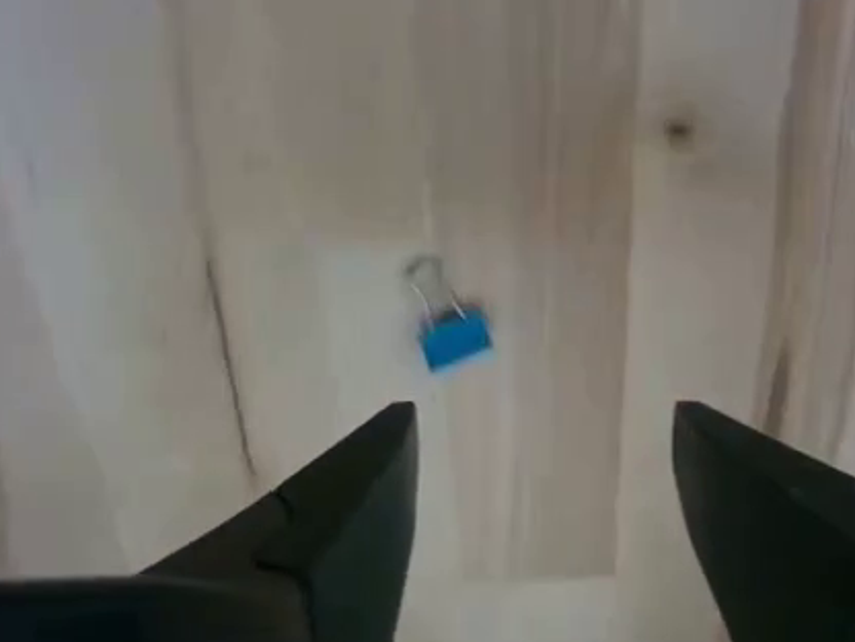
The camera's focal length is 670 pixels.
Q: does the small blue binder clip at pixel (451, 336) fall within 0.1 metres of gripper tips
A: Yes
